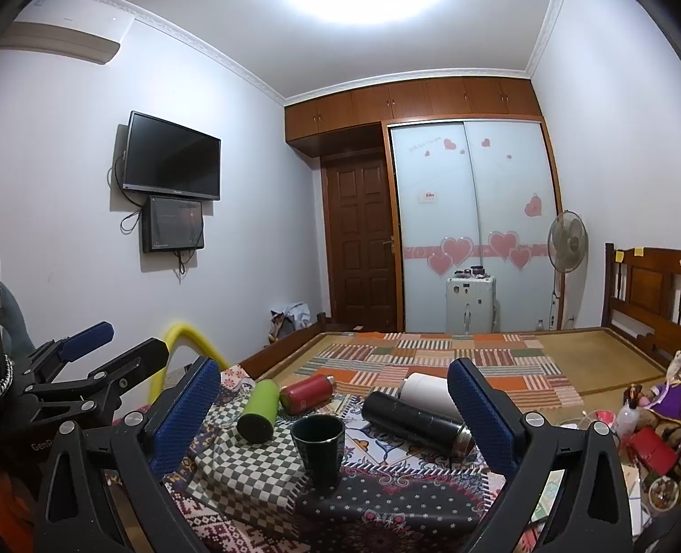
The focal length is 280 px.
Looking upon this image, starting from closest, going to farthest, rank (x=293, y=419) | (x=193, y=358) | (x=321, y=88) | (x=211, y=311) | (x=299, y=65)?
1. (x=293, y=419)
2. (x=193, y=358)
3. (x=211, y=311)
4. (x=299, y=65)
5. (x=321, y=88)

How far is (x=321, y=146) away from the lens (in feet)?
9.213

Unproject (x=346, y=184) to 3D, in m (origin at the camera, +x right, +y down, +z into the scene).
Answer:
(0.071, -1.062, 3.076)

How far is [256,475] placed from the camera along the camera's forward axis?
1.049 feet

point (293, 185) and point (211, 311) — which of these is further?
point (293, 185)

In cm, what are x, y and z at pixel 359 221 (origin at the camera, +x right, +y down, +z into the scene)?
(21.6, -62.1, 306.0)

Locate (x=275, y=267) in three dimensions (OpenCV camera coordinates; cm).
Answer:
(-57.3, -8.4, 239.0)

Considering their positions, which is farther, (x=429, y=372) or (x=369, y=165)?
(x=369, y=165)

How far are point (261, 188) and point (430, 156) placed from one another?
1487 millimetres

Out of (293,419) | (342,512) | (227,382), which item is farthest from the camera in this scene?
(227,382)

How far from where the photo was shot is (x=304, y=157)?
2984 millimetres

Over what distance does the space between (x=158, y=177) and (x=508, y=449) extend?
157.8cm

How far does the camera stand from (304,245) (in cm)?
294.0

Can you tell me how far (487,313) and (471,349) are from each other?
0.689m

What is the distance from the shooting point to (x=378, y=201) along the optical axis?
9.677 ft

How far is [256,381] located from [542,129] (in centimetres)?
288.7

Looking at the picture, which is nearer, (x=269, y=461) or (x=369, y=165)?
(x=269, y=461)

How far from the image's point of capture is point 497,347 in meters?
1.204

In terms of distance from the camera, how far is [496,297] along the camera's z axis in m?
2.091

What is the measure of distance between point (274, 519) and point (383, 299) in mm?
2830

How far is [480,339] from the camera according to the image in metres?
1.357

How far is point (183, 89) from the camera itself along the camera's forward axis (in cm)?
128.3

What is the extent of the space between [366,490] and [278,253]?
228.3 cm
